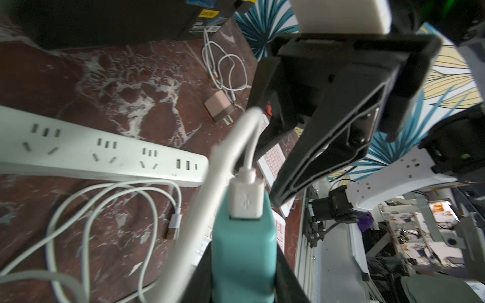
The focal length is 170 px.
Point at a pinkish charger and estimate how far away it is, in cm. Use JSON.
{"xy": [219, 106], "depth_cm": 32.1}
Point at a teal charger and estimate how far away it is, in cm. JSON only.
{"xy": [244, 249], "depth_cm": 6.3}
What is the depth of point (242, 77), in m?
0.498
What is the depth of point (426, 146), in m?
0.310
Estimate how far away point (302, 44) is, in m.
0.116
